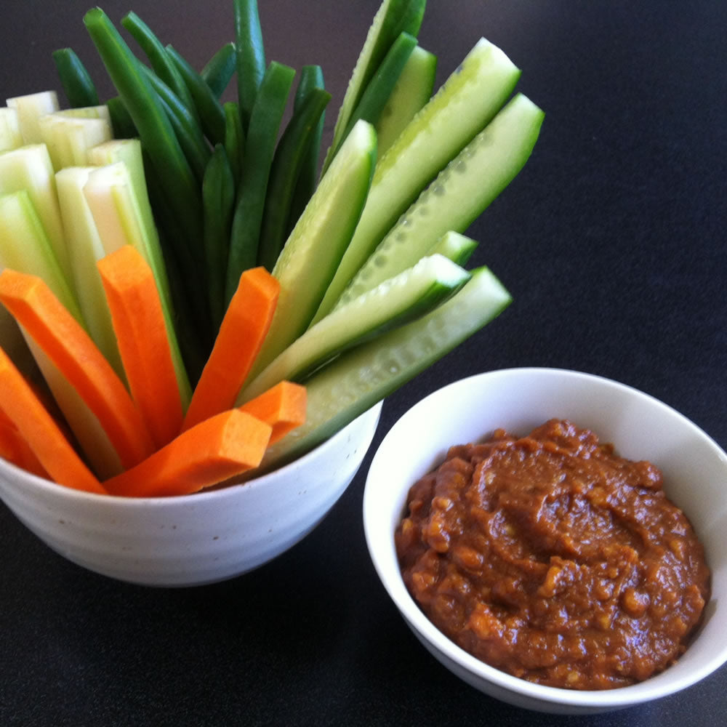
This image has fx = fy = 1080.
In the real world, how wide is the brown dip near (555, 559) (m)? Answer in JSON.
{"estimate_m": 0.085}
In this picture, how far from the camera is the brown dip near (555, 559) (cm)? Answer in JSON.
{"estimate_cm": 28.9}
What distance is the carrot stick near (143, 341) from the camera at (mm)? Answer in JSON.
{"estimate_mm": 265}
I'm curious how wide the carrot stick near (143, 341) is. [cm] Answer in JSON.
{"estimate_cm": 1.2}
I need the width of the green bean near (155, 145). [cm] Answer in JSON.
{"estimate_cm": 0.9}
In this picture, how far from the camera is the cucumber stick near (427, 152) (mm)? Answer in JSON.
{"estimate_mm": 289}
